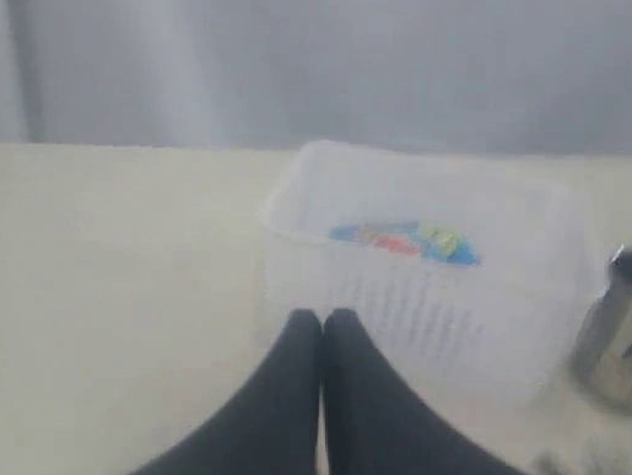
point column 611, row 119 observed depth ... 35.3 in
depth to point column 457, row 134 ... 34.4 in
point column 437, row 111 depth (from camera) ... 33.4 in
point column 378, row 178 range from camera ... 19.5 in
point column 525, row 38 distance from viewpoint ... 31.8 in
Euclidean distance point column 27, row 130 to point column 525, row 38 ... 26.4 in
